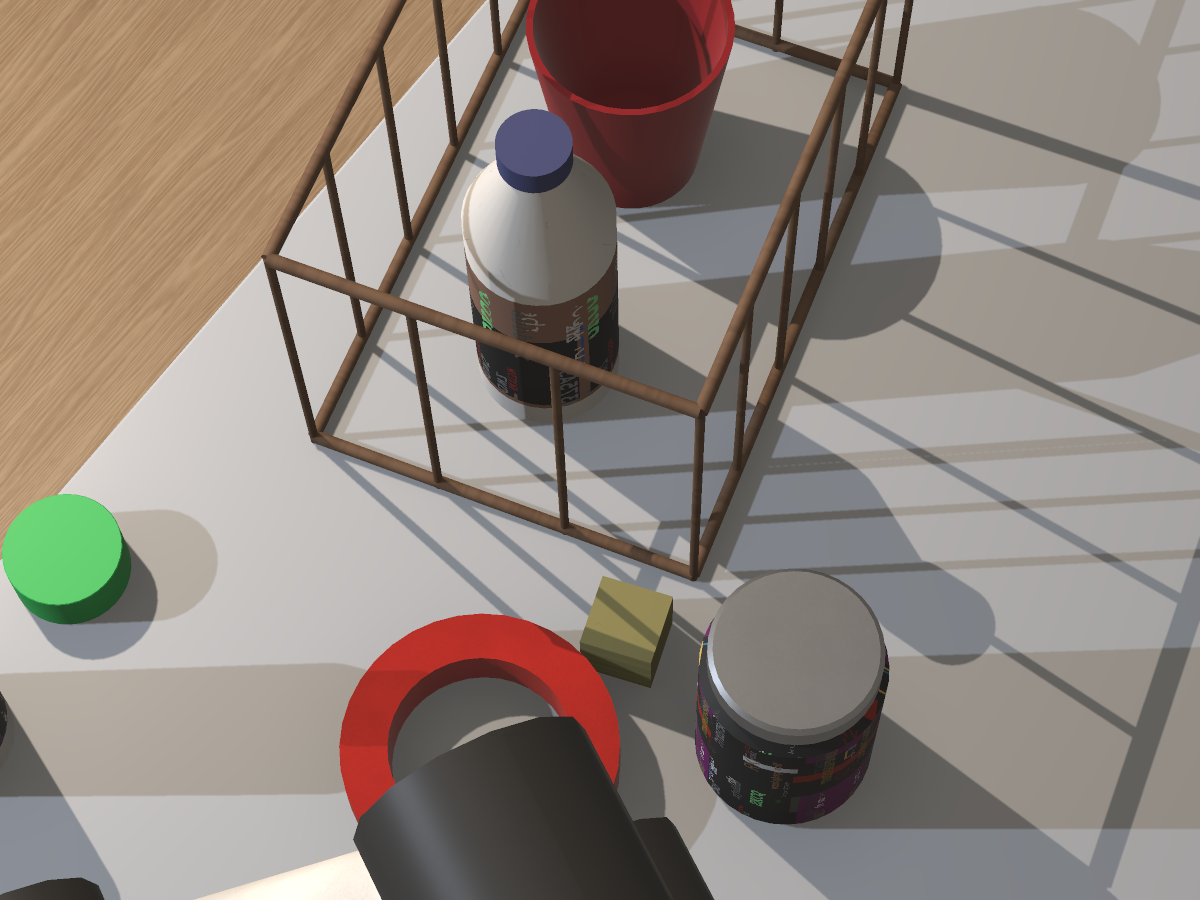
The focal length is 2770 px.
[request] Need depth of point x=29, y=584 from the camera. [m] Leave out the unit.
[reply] 1.170
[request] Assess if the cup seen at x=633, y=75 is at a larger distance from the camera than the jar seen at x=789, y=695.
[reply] Yes.
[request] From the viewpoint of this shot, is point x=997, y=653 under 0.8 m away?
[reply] No.
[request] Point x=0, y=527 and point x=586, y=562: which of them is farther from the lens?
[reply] point x=0, y=527
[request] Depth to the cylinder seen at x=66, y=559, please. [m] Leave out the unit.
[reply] 1.175
